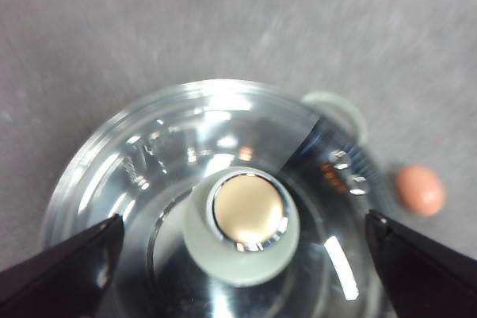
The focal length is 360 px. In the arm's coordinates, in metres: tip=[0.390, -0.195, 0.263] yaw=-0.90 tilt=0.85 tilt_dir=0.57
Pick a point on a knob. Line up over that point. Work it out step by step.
Knob: pixel (248, 223)
Where the gripper would land: (229, 266)
Error right in the picture: about 0.009 m
Error up in the picture: about 0.017 m
Picture right, in the arm's axes = (cos(yaw), sin(yaw)) = (cos(-0.90), sin(-0.90)) = (0.622, -0.783)
Picture up, in the arm's axes = (-sin(yaw), cos(yaw)) = (0.783, 0.622)
Move = error right * picture right + error up * picture up = 0.009 * (0.622, -0.783) + 0.017 * (0.783, 0.622) = (0.019, 0.004) m
Target = tip + move = (0.390, -0.195) + (0.019, 0.004) = (0.409, -0.191) m
Length of the move = sqrt(0.019^2 + 0.004^2) = 0.019 m
Lined up before the move (within 0.02 m)? 0.019 < 0.02, so yes
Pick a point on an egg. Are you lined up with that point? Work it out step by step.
Egg: pixel (420, 190)
Where the gripper would land: (229, 266)
Error right in the picture: about 0.219 m
Error up in the picture: about 0.108 m
Picture right, in the arm's axes = (cos(yaw), sin(yaw)) = (cos(-0.90), sin(-0.90)) = (0.622, -0.783)
Picture up, in the arm's axes = (-sin(yaw), cos(yaw)) = (0.783, 0.622)
Move = error right * picture right + error up * picture up = 0.219 * (0.622, -0.783) + 0.108 * (0.783, 0.622) = (0.221, -0.104) m
Target = tip + move = (0.390, -0.195) + (0.221, -0.104) = (0.611, -0.299) m
Length of the move = sqrt(0.221^2 + (-0.104)^2) = 0.244 m
Lined up (within 0.02 m)? 0.244 >= 0.02, so no
